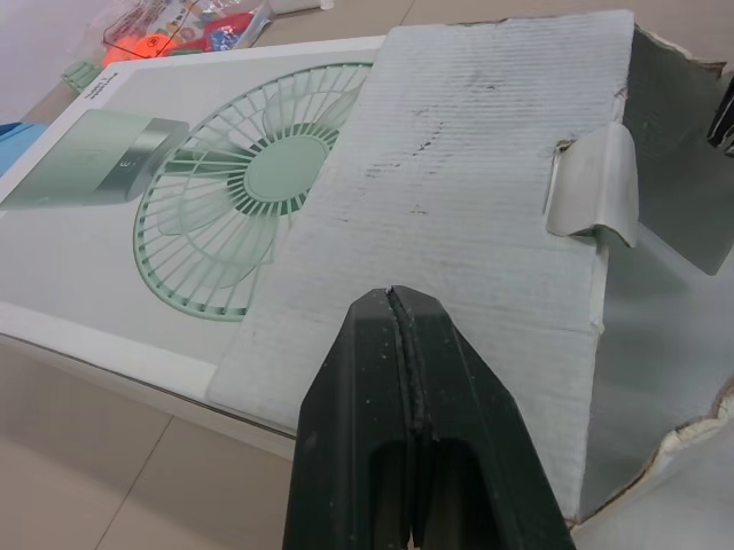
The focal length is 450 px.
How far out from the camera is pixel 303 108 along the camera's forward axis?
156 mm

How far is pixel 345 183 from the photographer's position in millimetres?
127

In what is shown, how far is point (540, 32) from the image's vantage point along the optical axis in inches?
5.45

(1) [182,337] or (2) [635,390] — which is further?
(2) [635,390]

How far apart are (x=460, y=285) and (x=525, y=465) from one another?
1.85 inches

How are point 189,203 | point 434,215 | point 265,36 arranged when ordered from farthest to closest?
point 265,36
point 189,203
point 434,215

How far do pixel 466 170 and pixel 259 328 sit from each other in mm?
66

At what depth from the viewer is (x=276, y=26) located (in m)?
0.406

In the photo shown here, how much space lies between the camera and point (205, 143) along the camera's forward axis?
16.1 cm

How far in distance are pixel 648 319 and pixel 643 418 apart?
38 mm

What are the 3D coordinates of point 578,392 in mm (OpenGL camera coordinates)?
(38, -21, -81)

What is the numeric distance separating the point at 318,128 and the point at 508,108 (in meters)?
0.059

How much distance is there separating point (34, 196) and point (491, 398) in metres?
0.186

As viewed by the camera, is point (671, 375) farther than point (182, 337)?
Yes

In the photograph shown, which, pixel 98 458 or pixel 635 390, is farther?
pixel 98 458

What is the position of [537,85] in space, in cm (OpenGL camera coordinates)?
(4.7, 5.3, -12.7)

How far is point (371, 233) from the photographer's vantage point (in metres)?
0.115

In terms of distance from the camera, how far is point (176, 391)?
105 mm

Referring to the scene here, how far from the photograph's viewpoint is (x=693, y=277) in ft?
0.560

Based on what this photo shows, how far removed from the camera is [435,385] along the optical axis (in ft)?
0.216

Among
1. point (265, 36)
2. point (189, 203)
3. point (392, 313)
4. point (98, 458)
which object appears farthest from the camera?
point (265, 36)

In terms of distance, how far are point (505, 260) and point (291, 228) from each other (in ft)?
0.190

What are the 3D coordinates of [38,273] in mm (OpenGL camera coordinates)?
(-108, 0, -146)
